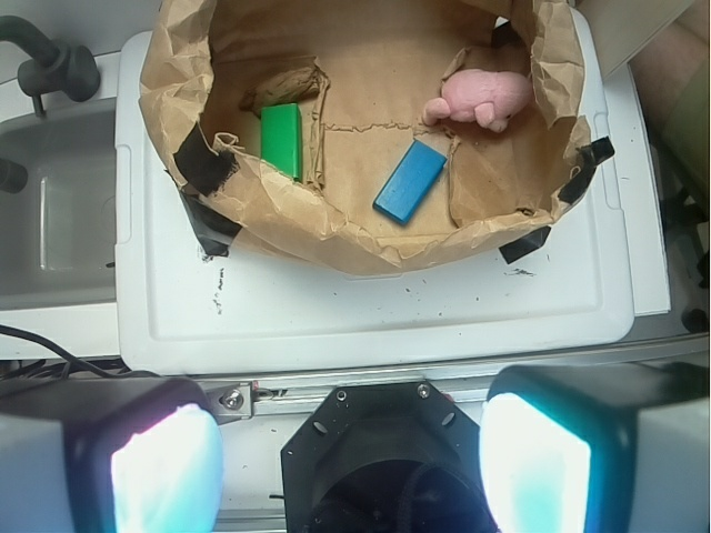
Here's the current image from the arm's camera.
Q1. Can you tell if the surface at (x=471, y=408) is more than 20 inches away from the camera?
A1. no

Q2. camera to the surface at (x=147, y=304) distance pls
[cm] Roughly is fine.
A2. About 29 centimeters.

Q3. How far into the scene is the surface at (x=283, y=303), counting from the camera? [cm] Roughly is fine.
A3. 29 centimeters.

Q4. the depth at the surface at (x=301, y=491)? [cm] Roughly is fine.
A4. The surface at (x=301, y=491) sits about 26 centimeters away.

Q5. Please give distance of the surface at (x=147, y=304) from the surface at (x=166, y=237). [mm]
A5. Looks like 57 millimeters.

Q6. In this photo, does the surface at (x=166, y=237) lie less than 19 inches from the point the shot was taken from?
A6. yes

